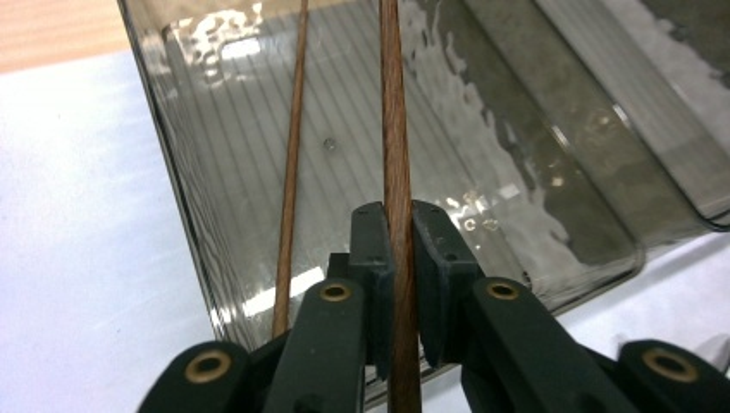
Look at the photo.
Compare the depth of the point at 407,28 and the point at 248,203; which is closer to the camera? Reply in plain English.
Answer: Between the point at 407,28 and the point at 248,203, the one that comes first in depth is the point at 248,203.
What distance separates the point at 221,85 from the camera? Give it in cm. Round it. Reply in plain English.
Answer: Measured from the camera, the point at 221,85 is 24 cm away.
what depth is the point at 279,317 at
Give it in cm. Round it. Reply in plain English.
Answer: As far as I can tell, the point at 279,317 is 18 cm from the camera.
